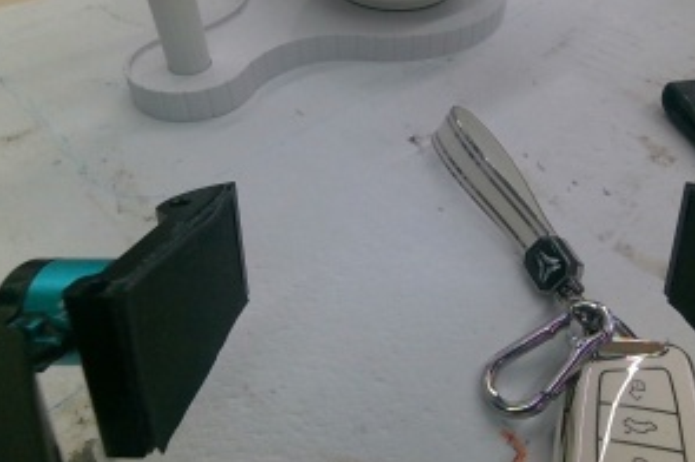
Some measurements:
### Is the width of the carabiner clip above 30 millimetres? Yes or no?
No

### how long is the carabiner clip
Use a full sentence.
The span of the carabiner clip along its longest direction is 46 millimetres.

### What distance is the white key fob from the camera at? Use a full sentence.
Seen from the camera, the white key fob lies at a depth of 135 millimetres.

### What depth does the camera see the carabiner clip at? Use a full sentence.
Relative to the camera, the carabiner clip sits at a depth of 161 millimetres.

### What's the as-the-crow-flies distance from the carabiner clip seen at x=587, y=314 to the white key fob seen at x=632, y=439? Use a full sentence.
A straight line from the carabiner clip seen at x=587, y=314 to the white key fob seen at x=632, y=439 would be 38 millimetres long.

